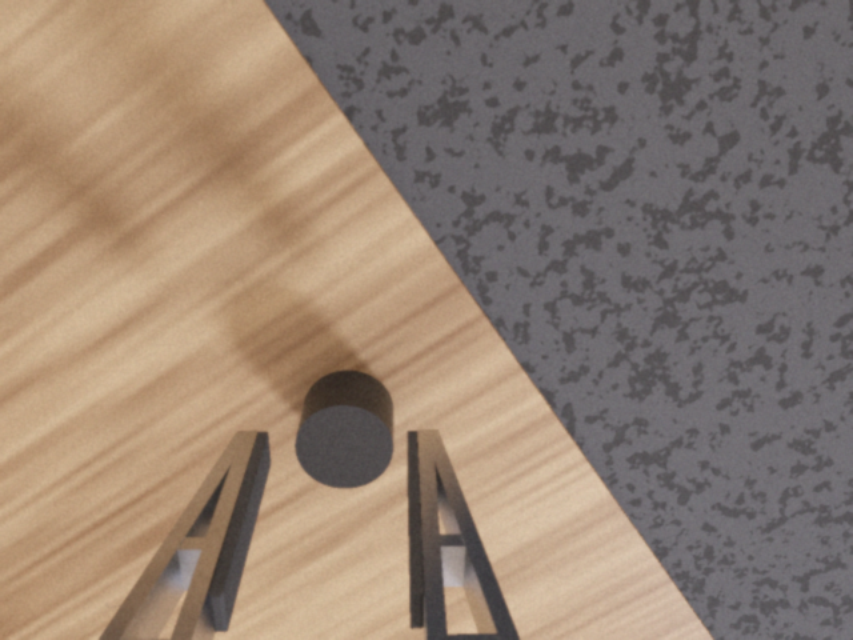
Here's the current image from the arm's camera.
- To aim at the surface at x=381, y=68, where should the TCP go, across and up or down in mm?
- right 8 millimeters / up 57 millimeters
- To line the hand up with the surface at x=565, y=259, how far left or right, and how far up or down in mm?
- right 41 millimeters / up 24 millimeters
- Distance and direction, both horizontal and vertical, from the gripper's aim to the surface at x=559, y=194 in mm?
- right 39 millimeters / up 36 millimeters
- State the distance between the gripper fingertips and the cap located at x=345, y=430. (in mm)
- 7 millimeters
- So how far away from us is the surface at x=565, y=259 in this picture in mm?
- 135 millimeters
